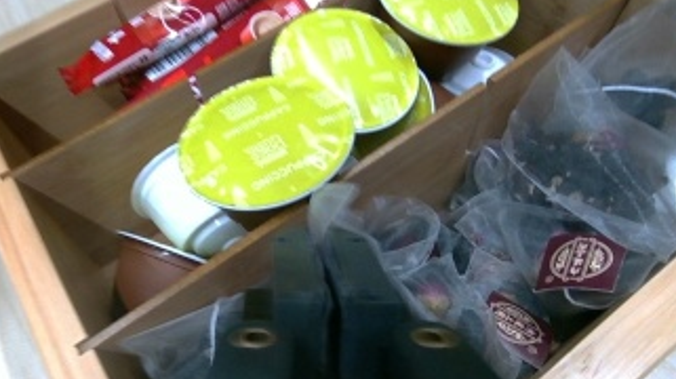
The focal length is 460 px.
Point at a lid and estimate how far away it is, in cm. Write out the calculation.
Pixel: (340, 47)
Opposite edges: (291, 23), (412, 104)
Span in the image = sqrt((412 - 291)^2 + (104 - 23)^2) = 146 px
Real span ≈ 5.3 cm
Distance from the camera = focal length * real span / span in the image = 460 * 5.3 / 146 = 16.7 cm
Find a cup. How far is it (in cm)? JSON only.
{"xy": [190, 220], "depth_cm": 16.2}
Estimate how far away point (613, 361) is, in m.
0.096
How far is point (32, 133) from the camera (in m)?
0.211
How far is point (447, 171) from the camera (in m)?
0.167
